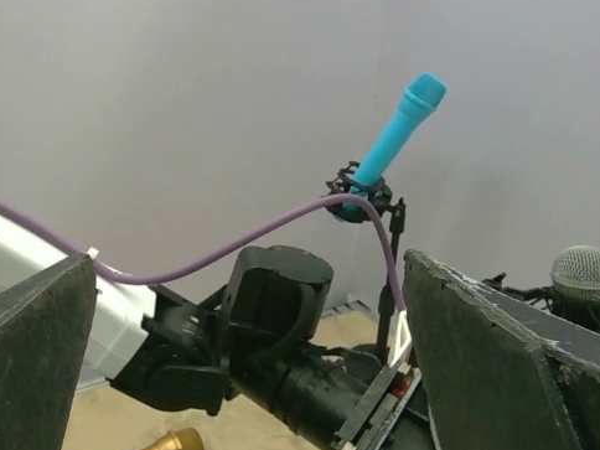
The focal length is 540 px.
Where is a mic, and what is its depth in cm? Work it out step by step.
Position in the image: (422, 97)
Endpoints: (363, 185), (435, 76)
Apparent size = √((435 - 363)² + (185 - 76)²) = 131 px
Actual size ≈ 17.0 cm
Depth = focal length · actual size / apparent size = 540 · 17.0 / 131 = 70.1 cm
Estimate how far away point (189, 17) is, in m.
0.745
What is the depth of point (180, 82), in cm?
76.9
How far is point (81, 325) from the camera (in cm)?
13.6
